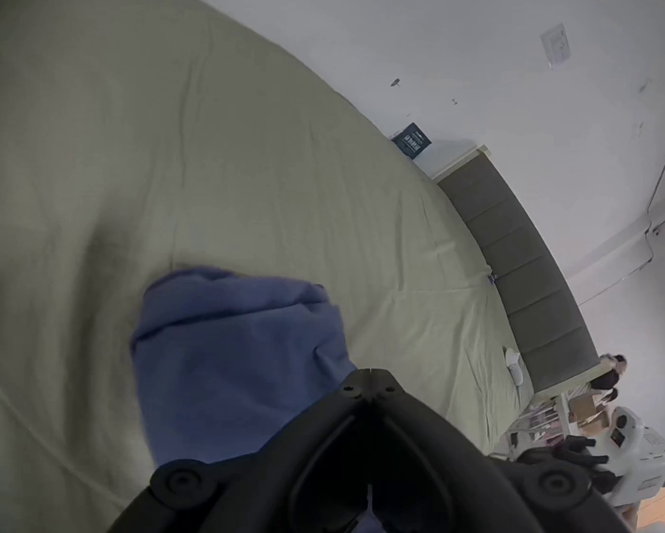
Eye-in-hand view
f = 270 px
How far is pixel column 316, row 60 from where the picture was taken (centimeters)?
78.4 centimeters
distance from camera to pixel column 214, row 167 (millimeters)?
252 millimeters
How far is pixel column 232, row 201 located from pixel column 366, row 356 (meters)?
0.214 meters
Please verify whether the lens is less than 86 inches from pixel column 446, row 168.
yes
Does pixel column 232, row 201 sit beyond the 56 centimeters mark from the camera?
no
